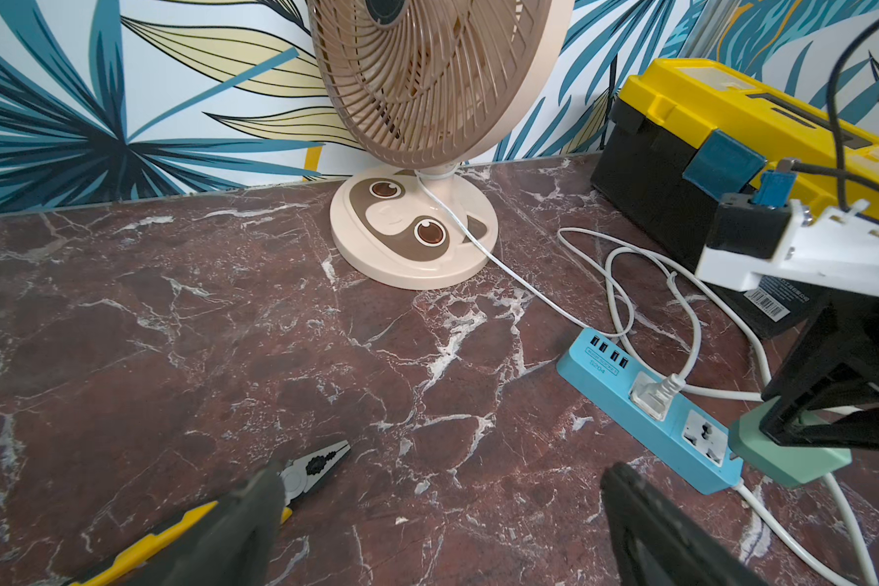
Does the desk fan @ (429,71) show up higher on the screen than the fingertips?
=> yes
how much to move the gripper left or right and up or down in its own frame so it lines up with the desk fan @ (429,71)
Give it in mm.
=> left 9 millimeters, up 112 millimeters
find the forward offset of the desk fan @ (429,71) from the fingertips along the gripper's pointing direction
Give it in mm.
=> 229 millimeters
